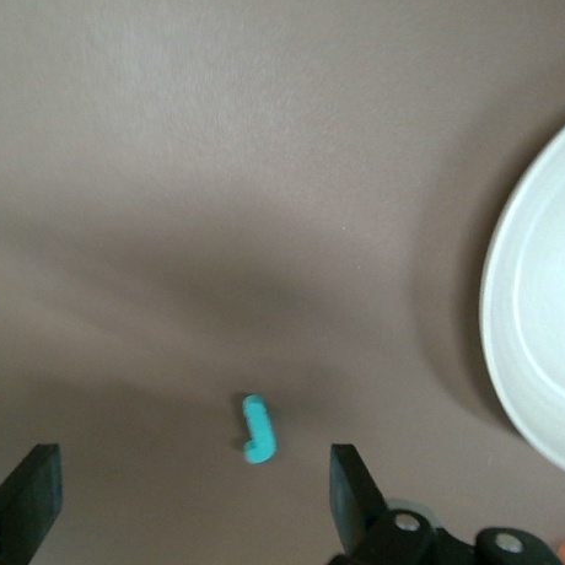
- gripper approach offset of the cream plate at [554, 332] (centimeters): 6
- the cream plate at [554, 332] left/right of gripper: right
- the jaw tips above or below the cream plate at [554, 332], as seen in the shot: below
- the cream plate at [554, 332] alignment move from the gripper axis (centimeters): 17 to the right and 3 up
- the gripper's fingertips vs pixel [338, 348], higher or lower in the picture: lower
